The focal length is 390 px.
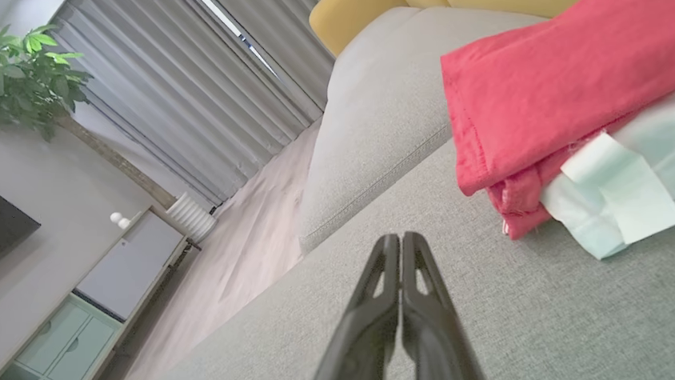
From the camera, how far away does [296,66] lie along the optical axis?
3654 mm

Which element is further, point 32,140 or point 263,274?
point 32,140

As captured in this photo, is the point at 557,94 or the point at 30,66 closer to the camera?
the point at 557,94

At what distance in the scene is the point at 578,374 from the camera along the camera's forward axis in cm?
14.2

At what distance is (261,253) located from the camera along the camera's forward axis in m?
2.011

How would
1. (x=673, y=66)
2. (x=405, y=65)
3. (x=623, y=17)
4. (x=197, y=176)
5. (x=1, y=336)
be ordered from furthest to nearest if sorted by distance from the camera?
1. (x=197, y=176)
2. (x=1, y=336)
3. (x=405, y=65)
4. (x=623, y=17)
5. (x=673, y=66)

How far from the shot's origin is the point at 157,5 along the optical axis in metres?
3.533

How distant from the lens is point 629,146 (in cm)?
16.9

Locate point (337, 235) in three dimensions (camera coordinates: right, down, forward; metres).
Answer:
(0.001, 0.051, 0.444)

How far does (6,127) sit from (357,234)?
3598 millimetres

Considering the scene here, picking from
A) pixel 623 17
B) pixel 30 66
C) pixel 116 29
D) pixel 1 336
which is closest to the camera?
pixel 623 17

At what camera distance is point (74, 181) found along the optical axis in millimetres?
3208

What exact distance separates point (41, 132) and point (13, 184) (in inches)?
23.38

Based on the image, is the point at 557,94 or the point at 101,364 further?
the point at 101,364

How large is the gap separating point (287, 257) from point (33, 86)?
8.265 feet

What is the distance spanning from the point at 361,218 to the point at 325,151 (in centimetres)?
43.4

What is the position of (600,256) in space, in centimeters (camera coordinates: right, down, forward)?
(12.2, 3.1, 16.6)

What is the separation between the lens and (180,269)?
3.234m

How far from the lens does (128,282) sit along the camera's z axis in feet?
8.333

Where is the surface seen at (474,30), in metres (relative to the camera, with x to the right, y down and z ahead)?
(0.252, -0.293, 0.714)

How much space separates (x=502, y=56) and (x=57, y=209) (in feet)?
11.075

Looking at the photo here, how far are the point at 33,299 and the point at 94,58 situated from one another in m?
2.201

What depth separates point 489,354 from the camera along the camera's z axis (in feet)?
0.581
